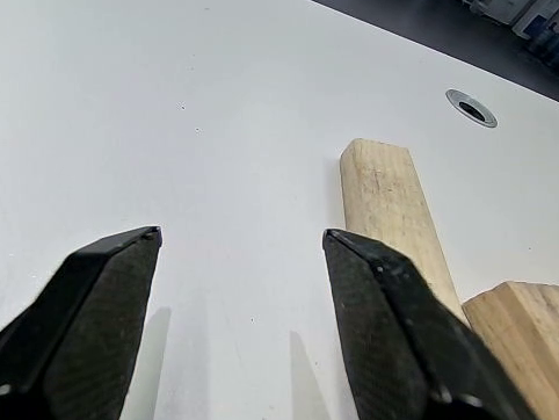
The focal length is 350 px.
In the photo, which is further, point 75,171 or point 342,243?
point 75,171

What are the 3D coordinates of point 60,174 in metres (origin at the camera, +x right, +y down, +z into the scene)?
(-0.087, -0.014, 0.135)

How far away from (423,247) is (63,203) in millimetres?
158

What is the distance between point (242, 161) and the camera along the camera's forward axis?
0.601 ft

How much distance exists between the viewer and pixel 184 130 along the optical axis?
181 millimetres

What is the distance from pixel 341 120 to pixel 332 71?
0.068 metres

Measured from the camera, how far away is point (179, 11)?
10.10 inches

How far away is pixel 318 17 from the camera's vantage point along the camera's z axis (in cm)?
36.3

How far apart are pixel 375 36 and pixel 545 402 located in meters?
0.367

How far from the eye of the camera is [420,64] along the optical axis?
401 millimetres

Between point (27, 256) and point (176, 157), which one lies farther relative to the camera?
point (176, 157)

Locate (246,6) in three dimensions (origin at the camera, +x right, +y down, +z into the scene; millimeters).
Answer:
(-29, -176, 309)

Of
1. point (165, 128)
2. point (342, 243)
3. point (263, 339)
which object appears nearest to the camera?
point (342, 243)

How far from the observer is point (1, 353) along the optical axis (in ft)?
0.162

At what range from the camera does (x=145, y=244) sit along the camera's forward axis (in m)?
0.086

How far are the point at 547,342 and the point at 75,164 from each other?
0.203m

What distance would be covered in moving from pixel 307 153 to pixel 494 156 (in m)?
0.203

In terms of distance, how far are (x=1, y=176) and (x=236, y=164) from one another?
3.90 inches

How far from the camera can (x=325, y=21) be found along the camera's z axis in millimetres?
364

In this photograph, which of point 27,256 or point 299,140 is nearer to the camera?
point 27,256

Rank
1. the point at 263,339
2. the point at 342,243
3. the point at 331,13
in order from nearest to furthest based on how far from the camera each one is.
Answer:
the point at 342,243, the point at 263,339, the point at 331,13

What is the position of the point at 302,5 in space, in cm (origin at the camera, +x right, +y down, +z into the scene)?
(2.2, -20.7, 36.8)

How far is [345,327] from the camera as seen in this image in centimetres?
8.7
